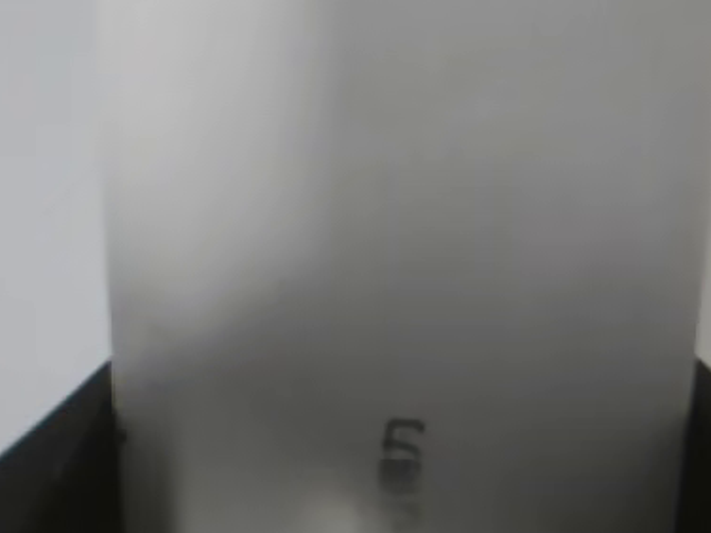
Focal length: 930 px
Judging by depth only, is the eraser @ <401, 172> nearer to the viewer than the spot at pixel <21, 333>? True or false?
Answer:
True.
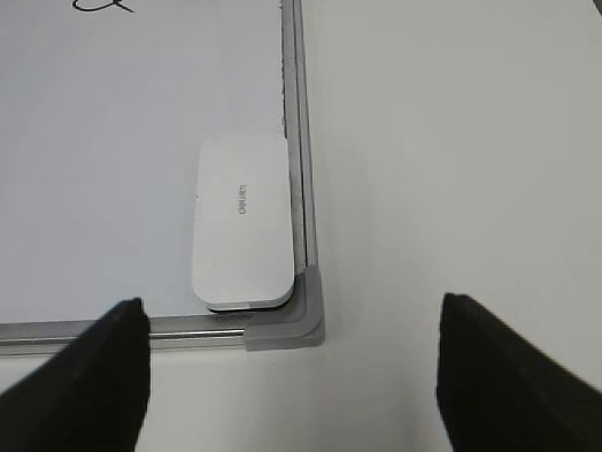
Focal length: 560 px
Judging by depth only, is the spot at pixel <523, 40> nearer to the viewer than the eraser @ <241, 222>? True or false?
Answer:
False.
